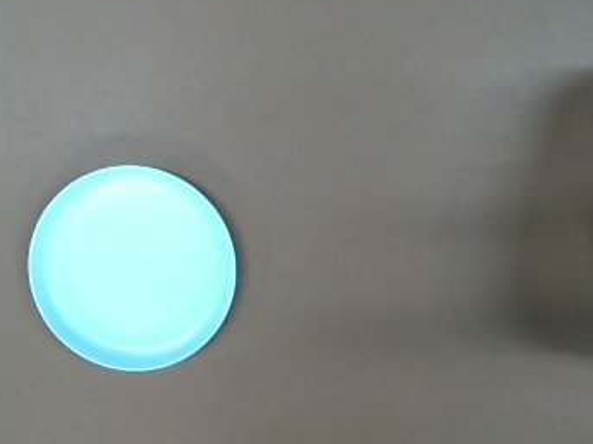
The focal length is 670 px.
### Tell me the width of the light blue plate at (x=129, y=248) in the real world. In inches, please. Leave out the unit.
7.3

